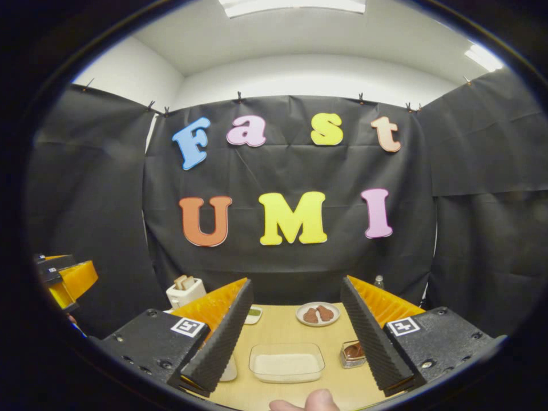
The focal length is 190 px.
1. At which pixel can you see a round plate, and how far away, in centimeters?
(317, 314), 68.9 cm
